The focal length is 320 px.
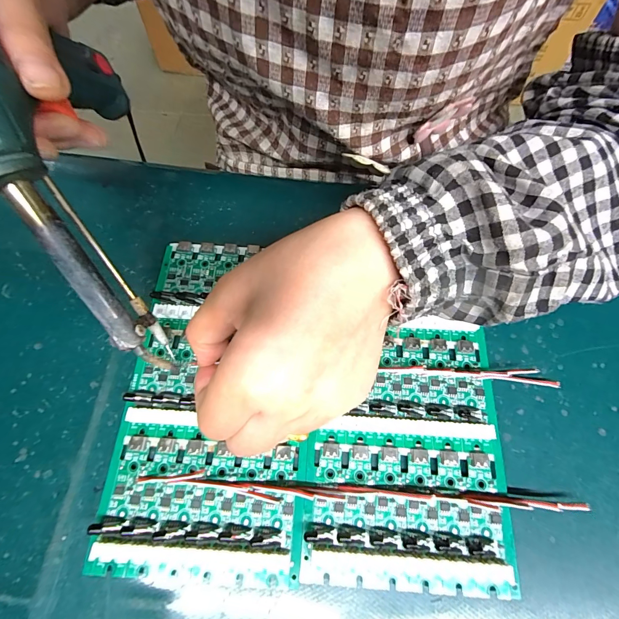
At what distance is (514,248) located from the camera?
13.0cm

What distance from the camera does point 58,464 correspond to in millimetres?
179

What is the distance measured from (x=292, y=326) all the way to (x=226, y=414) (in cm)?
4.5

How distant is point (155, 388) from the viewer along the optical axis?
192mm

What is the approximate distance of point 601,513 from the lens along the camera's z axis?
170 mm

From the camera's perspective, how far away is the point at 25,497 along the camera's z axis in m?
0.173

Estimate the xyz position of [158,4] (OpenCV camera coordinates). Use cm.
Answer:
(-8.8, -17.8, 18.9)

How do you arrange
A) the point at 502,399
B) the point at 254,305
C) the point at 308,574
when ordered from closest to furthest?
the point at 254,305
the point at 308,574
the point at 502,399

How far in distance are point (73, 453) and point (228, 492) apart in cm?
9.1

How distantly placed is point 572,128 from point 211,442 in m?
0.257

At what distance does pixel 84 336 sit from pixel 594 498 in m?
0.309

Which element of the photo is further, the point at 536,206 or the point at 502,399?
the point at 502,399

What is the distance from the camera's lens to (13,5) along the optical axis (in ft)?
0.438

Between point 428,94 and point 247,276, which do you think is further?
point 428,94

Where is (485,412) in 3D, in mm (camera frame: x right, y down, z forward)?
(100, 59, 184)

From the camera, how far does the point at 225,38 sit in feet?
0.565

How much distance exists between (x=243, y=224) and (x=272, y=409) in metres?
0.153

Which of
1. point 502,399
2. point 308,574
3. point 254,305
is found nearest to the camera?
point 254,305

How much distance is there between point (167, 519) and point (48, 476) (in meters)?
0.072

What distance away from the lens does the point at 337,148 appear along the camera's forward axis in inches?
8.75

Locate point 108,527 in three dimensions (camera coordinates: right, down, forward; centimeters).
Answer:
(-10.1, 11.0, 16.3)

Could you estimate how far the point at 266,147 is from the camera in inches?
9.97

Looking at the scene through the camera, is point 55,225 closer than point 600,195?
Yes
